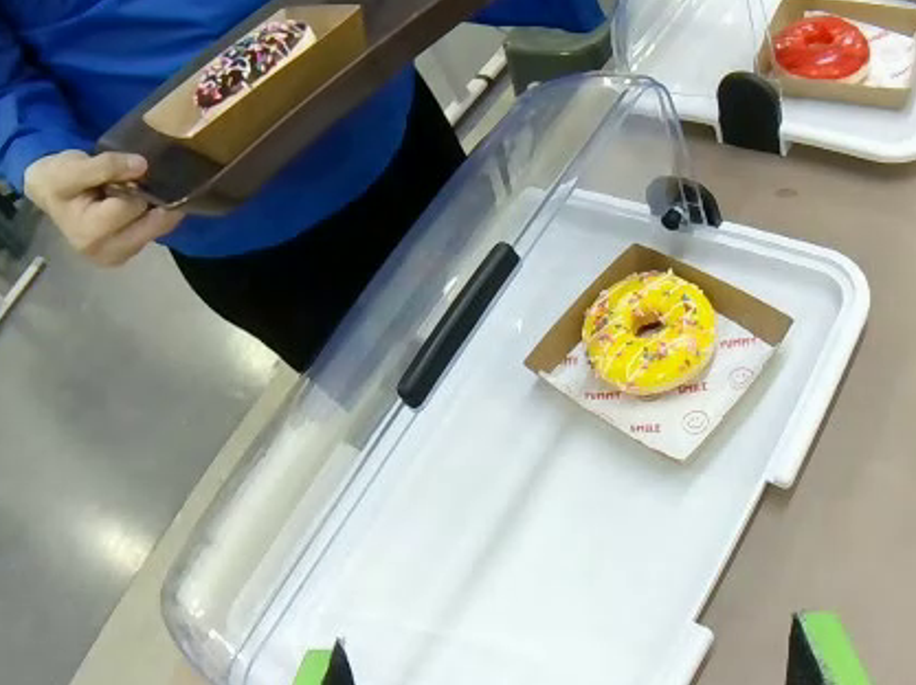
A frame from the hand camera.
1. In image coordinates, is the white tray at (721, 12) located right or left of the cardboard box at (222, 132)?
right
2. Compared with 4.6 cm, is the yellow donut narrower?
no
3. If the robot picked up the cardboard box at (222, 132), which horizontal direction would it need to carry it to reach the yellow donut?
right
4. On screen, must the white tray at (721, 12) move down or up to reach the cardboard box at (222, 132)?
down
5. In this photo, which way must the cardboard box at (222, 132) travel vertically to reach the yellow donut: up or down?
down
